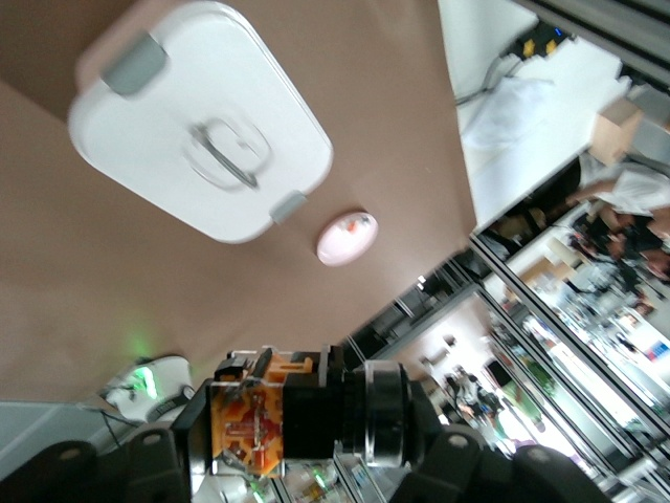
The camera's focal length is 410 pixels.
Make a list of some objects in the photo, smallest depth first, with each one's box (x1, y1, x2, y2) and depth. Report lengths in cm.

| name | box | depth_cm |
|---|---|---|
| white plastic storage box | [69, 1, 332, 243] | 47.4 |
| black yellow electronic device | [500, 20, 573, 61] | 92.1 |
| white plastic bag | [462, 78, 554, 150] | 110.1 |
| cardboard box | [589, 99, 644, 166] | 142.9 |

